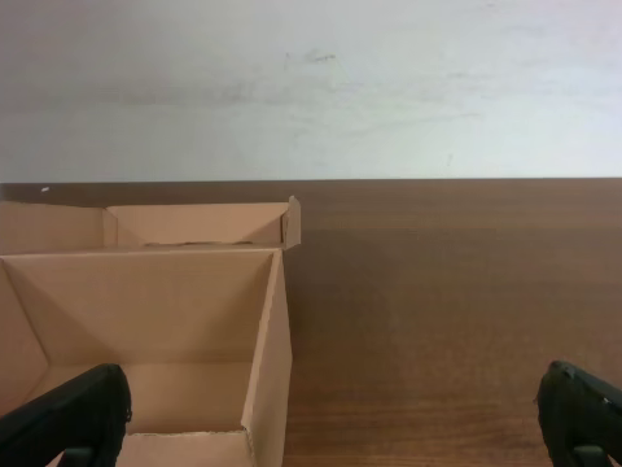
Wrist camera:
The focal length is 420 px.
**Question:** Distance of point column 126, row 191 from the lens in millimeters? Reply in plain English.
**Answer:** Depth: 631 millimeters.

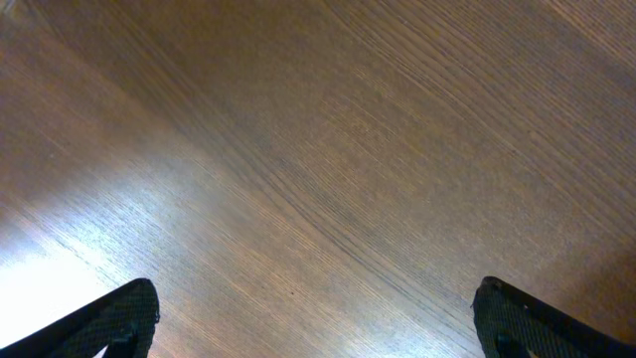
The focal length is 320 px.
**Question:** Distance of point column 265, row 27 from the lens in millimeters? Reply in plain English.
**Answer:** Depth: 287 millimeters.

